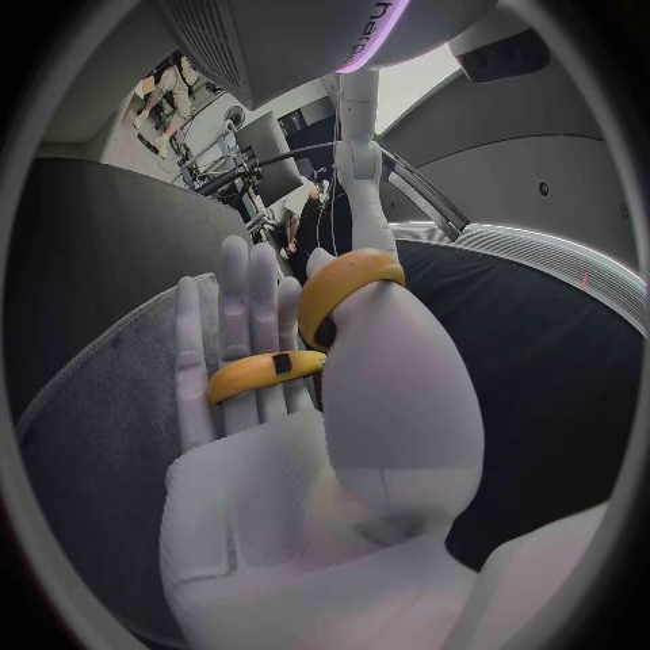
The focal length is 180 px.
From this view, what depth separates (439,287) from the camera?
1.395 meters

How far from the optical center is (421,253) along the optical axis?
1939mm

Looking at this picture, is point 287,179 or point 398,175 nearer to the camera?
point 398,175

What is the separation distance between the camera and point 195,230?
26.0 centimetres

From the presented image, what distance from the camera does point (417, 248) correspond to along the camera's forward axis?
207.8 cm

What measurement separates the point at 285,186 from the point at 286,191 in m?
0.036

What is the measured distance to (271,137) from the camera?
105.2 centimetres

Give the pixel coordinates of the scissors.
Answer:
(259, 375)

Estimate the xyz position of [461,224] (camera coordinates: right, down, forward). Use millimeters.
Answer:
(558, -321, 555)

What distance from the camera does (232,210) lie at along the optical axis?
1.708 ft

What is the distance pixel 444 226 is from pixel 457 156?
104.6 centimetres

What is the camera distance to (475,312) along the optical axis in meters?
1.009

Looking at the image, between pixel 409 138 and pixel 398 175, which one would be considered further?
pixel 409 138

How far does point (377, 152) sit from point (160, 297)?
502 millimetres

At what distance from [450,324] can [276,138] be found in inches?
65.22

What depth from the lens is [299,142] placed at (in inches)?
84.79

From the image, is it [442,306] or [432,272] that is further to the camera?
[432,272]

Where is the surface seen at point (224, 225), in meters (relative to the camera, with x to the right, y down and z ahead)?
(-0.247, -0.205, 0.404)
